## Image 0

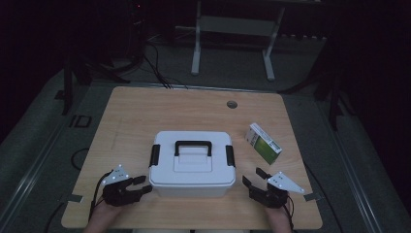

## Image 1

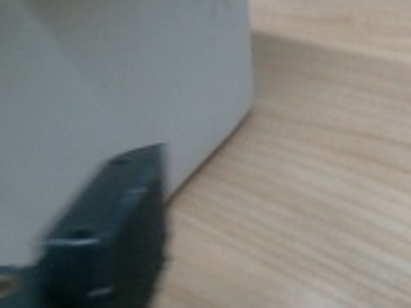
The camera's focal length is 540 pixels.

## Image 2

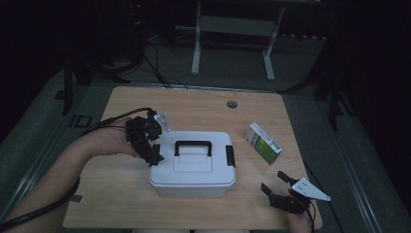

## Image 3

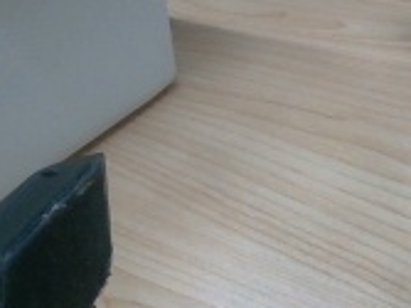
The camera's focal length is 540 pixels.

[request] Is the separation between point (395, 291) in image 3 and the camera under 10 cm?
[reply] No
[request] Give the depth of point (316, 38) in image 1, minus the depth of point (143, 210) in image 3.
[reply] 8.1 cm
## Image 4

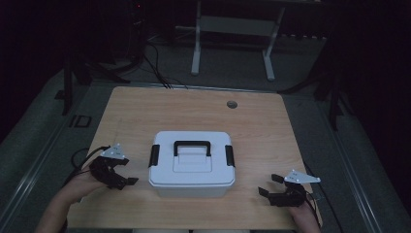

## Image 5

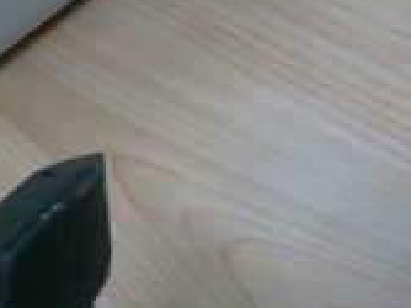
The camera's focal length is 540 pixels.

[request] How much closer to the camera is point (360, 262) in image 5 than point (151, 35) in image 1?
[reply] 4.4 cm
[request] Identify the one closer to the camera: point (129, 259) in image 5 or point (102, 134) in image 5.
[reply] Point (129, 259) in image 5
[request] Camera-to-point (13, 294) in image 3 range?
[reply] ~6.9 cm
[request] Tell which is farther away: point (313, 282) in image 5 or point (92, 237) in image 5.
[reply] Point (313, 282) in image 5
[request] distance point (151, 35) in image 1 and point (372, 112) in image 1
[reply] ~11.5 cm
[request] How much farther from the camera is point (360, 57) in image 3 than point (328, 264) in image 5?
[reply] 16.4 cm
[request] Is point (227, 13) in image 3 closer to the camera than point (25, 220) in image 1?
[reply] No
